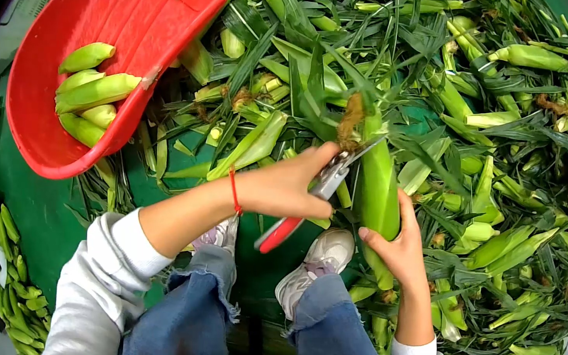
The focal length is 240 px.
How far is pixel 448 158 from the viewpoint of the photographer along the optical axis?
1.432 feet

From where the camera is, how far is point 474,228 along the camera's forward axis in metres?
0.428

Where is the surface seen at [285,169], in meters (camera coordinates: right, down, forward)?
(0.001, -0.008, 0.241)

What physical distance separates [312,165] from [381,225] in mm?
124

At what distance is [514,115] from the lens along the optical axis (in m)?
0.368

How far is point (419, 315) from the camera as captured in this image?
25.5cm

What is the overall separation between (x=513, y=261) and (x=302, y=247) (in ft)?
1.860

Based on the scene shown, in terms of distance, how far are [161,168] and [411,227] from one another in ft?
1.567

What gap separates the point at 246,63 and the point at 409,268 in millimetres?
401

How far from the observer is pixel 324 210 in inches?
9.13

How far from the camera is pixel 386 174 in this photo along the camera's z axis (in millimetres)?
263

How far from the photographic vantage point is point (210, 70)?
0.389 m

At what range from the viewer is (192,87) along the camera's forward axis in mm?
430

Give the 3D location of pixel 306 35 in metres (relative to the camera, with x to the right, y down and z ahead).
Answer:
(0.032, -0.253, 0.369)

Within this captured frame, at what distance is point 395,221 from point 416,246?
0.155 feet

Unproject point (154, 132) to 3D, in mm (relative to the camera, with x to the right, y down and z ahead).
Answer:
(-285, -103, 460)

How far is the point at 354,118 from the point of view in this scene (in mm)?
237
